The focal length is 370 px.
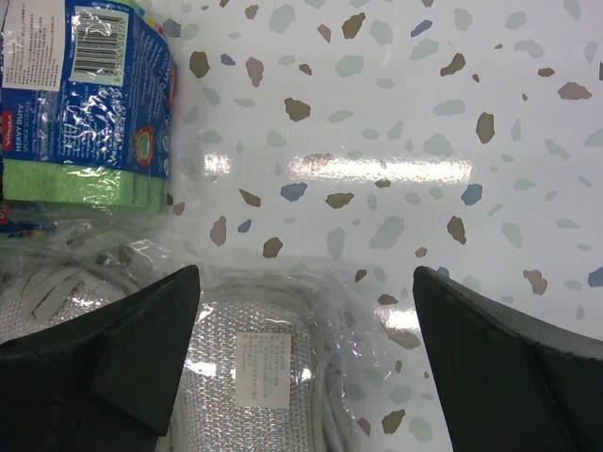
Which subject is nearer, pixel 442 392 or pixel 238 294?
pixel 442 392

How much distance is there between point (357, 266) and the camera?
10.05 inches

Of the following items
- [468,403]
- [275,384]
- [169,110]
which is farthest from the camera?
[169,110]

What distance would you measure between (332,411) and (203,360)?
0.270 feet

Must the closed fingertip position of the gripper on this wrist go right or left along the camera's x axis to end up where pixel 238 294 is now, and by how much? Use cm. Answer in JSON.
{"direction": "left", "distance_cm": 3.9}

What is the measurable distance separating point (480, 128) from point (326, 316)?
16.4 centimetres

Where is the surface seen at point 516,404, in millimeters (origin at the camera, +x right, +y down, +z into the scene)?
(43, 36, 76)

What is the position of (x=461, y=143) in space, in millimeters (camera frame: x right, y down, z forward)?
(103, -60, 249)

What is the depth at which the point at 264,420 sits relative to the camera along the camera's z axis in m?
0.20

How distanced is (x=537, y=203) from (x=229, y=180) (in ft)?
0.69

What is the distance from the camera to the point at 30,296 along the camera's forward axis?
0.21 meters

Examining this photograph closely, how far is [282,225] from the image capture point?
0.26 meters

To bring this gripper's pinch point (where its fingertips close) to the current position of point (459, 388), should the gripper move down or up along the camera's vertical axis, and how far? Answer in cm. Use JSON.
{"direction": "down", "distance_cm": 2.7}

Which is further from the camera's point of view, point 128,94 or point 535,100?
point 535,100

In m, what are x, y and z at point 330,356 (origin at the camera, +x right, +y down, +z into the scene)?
(0.012, 0.072, 0.213)

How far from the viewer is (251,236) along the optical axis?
0.853 feet

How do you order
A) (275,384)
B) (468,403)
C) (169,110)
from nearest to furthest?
(468,403)
(275,384)
(169,110)

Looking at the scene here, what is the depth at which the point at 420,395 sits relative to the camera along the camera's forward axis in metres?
0.25

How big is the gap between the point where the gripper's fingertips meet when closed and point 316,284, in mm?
109

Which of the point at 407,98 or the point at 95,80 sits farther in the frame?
the point at 407,98

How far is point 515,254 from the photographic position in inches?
9.75

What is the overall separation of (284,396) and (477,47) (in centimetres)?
25.2

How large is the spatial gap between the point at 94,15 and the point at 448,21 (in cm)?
21.8

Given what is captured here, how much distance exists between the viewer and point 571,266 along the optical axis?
0.805 feet

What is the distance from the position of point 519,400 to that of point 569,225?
0.22 metres

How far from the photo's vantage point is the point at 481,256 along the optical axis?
24.9 centimetres

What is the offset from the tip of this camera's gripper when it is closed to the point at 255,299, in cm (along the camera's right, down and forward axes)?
(-2.9, 2.1, 6.1)
